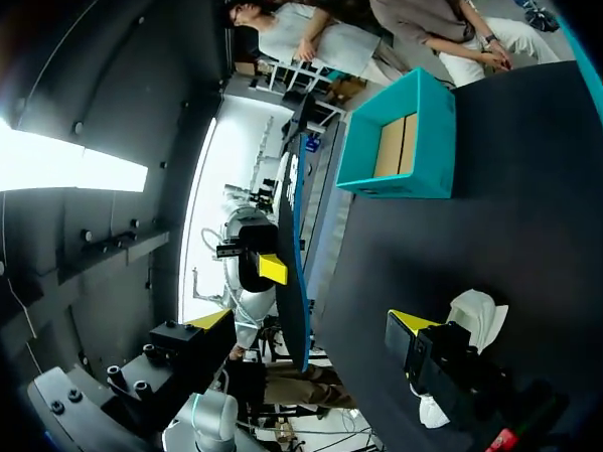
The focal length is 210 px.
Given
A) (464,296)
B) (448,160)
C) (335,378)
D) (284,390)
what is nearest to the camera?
(464,296)

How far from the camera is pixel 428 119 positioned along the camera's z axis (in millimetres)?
350

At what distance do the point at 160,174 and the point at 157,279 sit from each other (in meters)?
2.514

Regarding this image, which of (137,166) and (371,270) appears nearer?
(371,270)

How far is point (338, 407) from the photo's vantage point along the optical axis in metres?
1.263

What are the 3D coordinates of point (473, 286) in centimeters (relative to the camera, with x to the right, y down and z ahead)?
(32.4, 11.0, 29.0)

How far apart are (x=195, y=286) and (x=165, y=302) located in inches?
143.86

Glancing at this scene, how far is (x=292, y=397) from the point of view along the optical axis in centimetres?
119.2

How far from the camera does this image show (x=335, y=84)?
3.142m

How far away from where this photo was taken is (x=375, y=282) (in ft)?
1.961

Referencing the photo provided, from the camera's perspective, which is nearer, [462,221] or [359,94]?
[462,221]

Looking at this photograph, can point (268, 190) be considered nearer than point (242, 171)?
Yes

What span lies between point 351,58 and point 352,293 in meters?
1.272

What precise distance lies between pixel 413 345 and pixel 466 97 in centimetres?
59.3

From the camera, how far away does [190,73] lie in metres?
3.317

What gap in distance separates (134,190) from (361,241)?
2255mm

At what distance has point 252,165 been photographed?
4532mm

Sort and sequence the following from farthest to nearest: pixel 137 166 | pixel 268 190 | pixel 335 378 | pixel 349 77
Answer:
1. pixel 268 190
2. pixel 349 77
3. pixel 137 166
4. pixel 335 378

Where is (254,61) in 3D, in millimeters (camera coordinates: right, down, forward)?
(-1024, -3415, 3339)

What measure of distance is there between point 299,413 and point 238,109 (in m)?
5.755

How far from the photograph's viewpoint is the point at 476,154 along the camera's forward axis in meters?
0.322

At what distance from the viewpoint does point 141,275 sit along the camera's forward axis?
3.697 meters

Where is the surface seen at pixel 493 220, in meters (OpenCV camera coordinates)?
(0.357, -0.016, 0.273)
